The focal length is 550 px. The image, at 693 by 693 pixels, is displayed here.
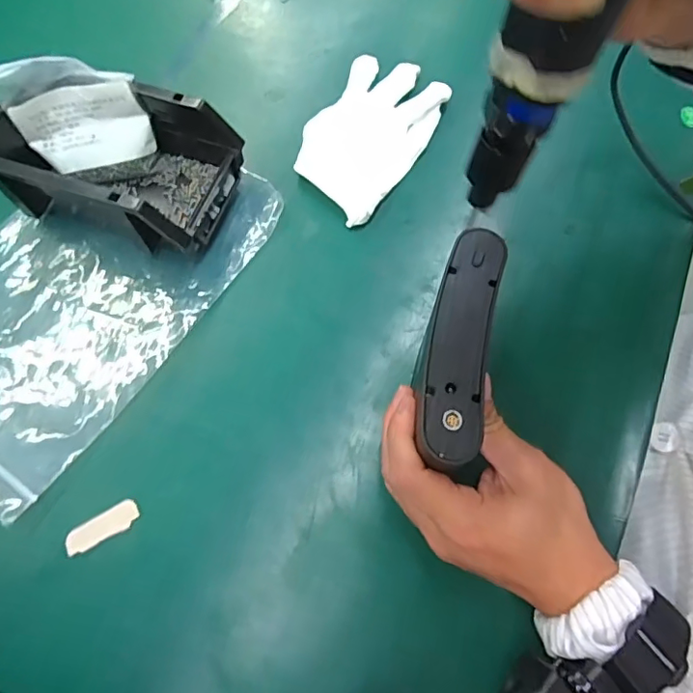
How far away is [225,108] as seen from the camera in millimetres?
466

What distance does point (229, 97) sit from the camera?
47.2 cm

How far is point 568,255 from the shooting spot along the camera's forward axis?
40.7 cm

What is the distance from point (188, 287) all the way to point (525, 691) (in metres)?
0.313

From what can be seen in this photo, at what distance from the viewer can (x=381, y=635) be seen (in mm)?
334

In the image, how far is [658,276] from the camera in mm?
408

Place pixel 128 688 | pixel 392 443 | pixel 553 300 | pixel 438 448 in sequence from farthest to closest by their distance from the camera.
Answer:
1. pixel 553 300
2. pixel 128 688
3. pixel 392 443
4. pixel 438 448

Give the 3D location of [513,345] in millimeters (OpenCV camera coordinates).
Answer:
(117, -3, 377)

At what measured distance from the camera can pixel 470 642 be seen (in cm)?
32.8

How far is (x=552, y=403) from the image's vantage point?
1.200 ft

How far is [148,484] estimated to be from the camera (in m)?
0.359

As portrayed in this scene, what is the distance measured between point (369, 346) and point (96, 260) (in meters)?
0.215

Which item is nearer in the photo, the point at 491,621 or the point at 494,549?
the point at 494,549

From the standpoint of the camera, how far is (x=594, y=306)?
0.396m

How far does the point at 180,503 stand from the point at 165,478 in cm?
1.8

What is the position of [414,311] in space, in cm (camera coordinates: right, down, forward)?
(5.0, -2.8, 39.4)

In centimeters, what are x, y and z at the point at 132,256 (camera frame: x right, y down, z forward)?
(-16.0, -7.1, 41.5)

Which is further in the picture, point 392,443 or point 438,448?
point 392,443

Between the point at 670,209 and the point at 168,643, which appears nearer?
the point at 168,643

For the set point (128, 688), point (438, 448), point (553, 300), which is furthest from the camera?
point (553, 300)

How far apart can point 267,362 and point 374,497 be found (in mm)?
113

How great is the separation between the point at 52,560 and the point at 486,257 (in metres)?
0.303
